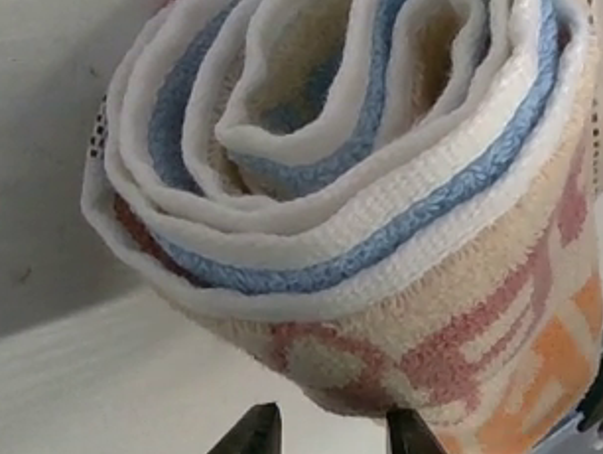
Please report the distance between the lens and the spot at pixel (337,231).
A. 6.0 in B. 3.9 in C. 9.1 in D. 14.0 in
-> B
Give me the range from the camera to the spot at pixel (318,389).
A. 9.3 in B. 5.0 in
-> B
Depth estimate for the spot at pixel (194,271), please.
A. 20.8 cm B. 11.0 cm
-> B
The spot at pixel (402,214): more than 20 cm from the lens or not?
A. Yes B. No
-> B
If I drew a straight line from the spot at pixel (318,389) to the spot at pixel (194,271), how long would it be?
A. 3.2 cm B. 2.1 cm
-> A
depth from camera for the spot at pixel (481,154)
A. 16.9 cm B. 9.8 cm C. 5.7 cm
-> B
